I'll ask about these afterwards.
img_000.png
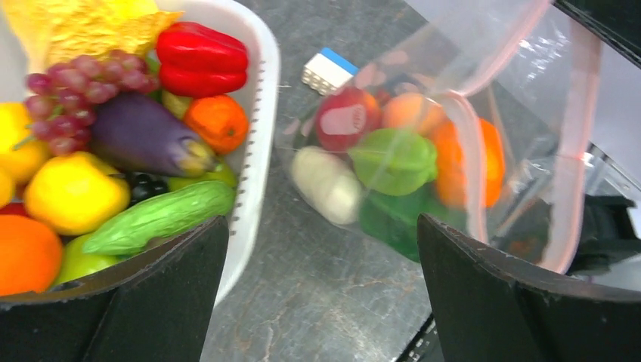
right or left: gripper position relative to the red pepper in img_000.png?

right

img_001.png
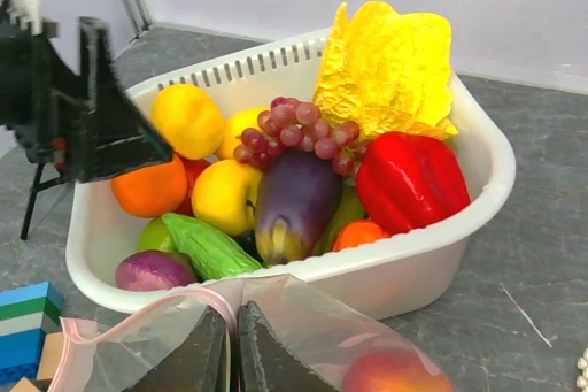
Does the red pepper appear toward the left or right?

right

